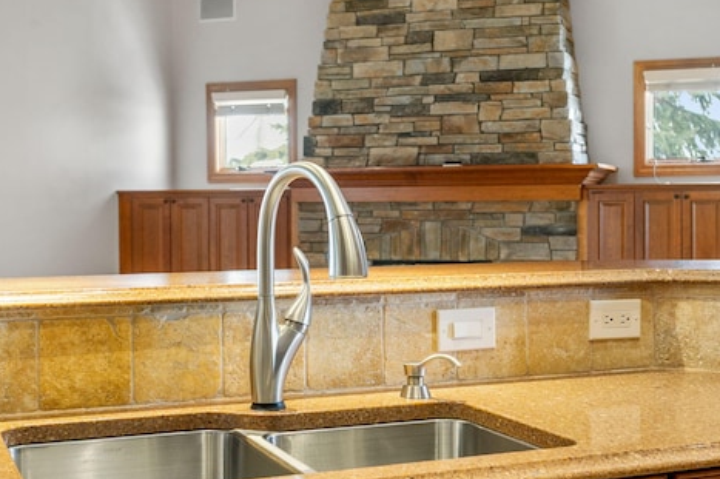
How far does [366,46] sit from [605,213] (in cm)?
203

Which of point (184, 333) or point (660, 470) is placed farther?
point (184, 333)

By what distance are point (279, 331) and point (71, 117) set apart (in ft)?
19.1

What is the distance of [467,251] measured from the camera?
726 cm

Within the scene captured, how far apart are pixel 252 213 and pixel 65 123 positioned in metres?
1.40

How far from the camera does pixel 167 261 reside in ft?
25.8

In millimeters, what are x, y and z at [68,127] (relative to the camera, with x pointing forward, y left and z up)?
(7331, 1970, 761)

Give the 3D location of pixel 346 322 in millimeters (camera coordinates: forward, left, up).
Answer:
(2115, 27, -163)

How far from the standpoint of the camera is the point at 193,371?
6.61 ft

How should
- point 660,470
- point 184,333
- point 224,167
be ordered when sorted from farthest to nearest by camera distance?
point 224,167, point 184,333, point 660,470

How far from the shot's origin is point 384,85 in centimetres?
746

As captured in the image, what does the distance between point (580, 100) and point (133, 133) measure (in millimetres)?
3275

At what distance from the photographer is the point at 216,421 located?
1.91 metres

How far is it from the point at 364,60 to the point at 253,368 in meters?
5.79

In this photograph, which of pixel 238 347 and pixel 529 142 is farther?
pixel 529 142

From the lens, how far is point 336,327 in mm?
2107

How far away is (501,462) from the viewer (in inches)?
59.9

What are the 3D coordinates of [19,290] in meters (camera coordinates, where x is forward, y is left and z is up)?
(1.97, 0.62, -0.09)

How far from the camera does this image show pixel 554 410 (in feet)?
6.25

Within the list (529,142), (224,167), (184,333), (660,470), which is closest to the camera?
(660,470)

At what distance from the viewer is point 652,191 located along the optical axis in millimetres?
6900

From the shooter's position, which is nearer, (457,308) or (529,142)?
(457,308)

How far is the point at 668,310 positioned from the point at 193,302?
3.38 feet
